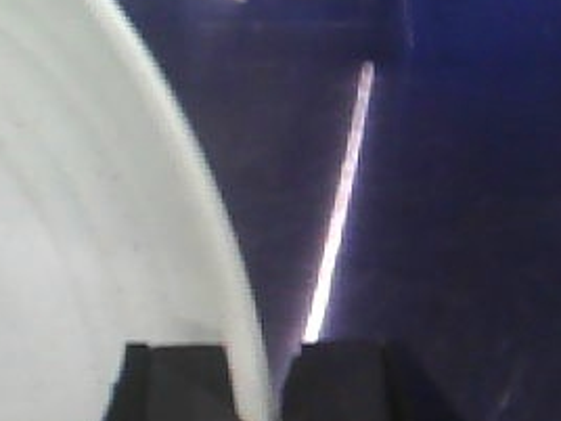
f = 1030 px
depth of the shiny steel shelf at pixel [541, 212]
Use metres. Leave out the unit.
0.382
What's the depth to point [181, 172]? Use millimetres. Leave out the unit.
117
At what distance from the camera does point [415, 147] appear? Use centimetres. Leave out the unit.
41.4
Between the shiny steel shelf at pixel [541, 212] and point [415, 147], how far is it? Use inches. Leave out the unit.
2.3
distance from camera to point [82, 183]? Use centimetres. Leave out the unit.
13.7
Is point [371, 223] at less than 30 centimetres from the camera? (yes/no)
No
